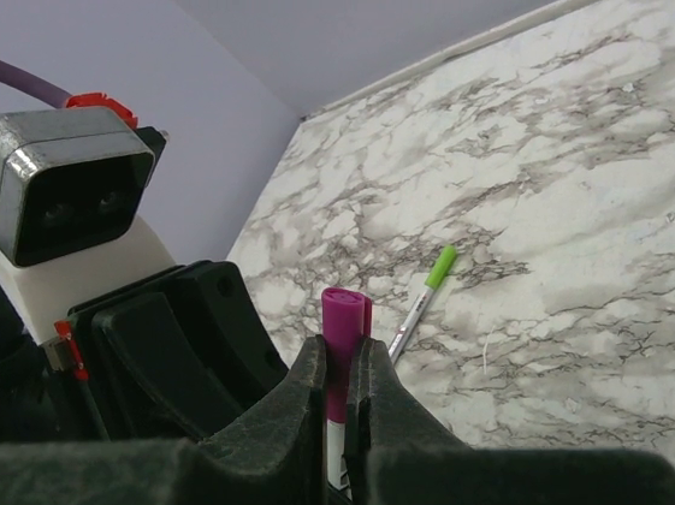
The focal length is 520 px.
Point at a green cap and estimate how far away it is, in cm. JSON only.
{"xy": [446, 257], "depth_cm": 46.1}
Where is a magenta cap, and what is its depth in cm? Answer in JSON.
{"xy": [347, 306], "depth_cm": 13.6}
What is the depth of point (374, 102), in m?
0.760
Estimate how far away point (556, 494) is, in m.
0.032
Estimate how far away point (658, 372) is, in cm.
30.2
